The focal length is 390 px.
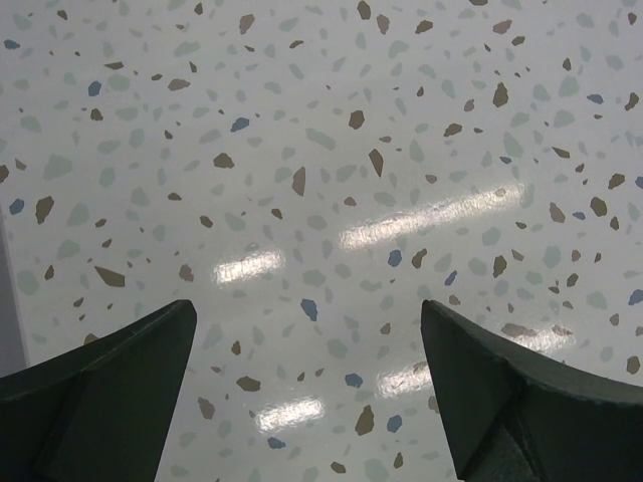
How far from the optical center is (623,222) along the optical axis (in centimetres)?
36.0

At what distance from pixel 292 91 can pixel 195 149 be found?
0.107 metres

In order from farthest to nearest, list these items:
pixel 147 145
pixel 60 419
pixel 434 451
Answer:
pixel 147 145, pixel 434 451, pixel 60 419

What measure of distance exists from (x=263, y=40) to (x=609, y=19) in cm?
33.9

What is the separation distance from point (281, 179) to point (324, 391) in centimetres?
19.4

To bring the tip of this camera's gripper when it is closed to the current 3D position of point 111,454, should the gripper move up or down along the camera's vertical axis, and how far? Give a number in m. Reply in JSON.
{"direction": "down", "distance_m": 0.024}

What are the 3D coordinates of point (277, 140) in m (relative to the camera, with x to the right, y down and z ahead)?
(-0.047, -0.098, 0.367)

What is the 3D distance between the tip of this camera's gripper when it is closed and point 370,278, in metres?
0.211

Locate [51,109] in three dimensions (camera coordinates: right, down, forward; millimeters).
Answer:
(-264, -128, 369)

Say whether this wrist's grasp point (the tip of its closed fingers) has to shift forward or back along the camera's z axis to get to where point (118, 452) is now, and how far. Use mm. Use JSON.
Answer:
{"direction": "back", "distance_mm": 55}

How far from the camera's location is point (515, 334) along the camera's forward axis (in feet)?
1.145

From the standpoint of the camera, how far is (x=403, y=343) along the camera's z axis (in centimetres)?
34.8

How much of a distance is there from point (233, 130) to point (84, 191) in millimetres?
150

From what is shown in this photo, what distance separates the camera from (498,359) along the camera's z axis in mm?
88

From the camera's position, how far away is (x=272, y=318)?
13.80 inches

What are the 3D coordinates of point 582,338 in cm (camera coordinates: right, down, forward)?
(22.9, 8.5, 34.9)

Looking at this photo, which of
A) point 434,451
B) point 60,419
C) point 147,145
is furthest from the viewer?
point 147,145

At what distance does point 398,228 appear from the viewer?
35.9cm

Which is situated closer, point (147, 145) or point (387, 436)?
point (387, 436)

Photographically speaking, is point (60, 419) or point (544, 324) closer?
point (60, 419)

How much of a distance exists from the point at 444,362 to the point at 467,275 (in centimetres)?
25.1

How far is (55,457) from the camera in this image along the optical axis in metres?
0.072

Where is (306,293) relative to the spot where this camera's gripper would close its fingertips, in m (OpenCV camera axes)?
(-0.011, 0.020, 0.204)

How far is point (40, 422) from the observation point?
0.068 m

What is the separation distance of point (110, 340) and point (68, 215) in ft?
1.056

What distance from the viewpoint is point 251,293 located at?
353mm
